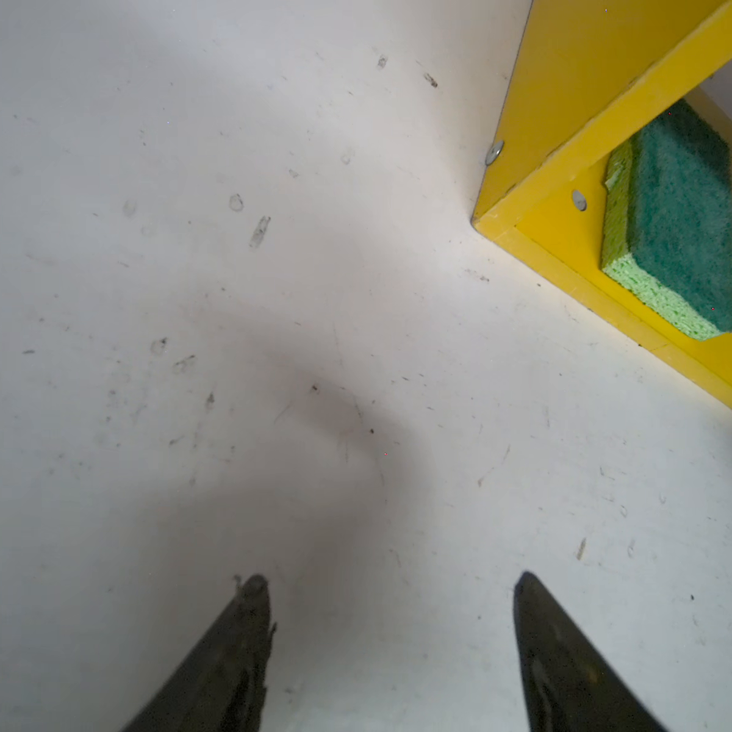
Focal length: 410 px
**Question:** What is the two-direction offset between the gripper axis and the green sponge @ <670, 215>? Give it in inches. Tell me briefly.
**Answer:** Go 4.9 inches to the right and 2.3 inches up.

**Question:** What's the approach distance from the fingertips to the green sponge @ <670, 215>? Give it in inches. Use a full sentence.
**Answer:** Moving straight along its axis, the tool tip reaches the level of the green sponge @ <670, 215> after 5.0 inches.

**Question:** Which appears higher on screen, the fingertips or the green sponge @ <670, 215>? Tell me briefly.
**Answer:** The green sponge @ <670, 215> is higher in the picture.

